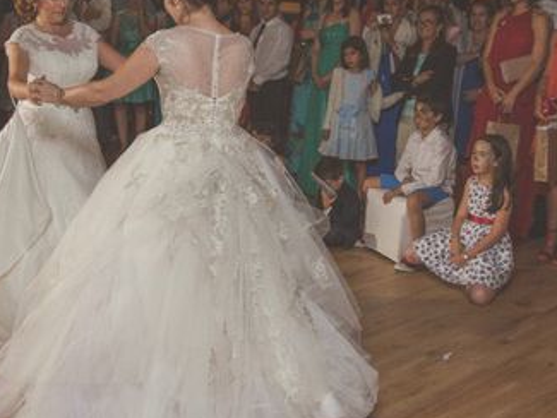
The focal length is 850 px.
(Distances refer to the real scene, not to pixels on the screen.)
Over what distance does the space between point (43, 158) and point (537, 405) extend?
2.18 metres

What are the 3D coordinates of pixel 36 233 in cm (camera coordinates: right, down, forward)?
(-99, 10, 345)

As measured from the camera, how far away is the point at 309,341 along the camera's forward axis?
2.81m

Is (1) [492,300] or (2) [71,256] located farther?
(1) [492,300]

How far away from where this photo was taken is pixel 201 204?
2735 millimetres

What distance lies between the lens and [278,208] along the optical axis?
2.94 meters

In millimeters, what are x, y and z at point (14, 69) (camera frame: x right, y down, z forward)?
(-1063, -562, 3357)

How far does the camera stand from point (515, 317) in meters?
4.24

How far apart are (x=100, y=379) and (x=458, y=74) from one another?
14.9ft

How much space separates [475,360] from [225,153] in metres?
1.56

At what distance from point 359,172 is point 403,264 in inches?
52.3

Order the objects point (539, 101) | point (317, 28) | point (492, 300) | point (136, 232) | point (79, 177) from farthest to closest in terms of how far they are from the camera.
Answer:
1. point (317, 28)
2. point (539, 101)
3. point (492, 300)
4. point (79, 177)
5. point (136, 232)

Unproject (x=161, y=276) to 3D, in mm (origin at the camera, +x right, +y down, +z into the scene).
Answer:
(-365, 211, 2654)

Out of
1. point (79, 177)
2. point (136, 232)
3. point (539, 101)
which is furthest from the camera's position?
point (539, 101)

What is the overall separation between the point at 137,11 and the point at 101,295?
5607mm

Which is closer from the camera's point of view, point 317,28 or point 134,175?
point 134,175

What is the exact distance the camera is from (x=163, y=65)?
107 inches

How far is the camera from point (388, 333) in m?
3.94

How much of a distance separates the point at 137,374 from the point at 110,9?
229 inches

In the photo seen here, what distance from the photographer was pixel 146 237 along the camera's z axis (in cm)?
268

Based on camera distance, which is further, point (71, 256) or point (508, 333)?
point (508, 333)

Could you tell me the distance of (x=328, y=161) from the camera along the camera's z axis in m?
5.68

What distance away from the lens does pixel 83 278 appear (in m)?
2.68
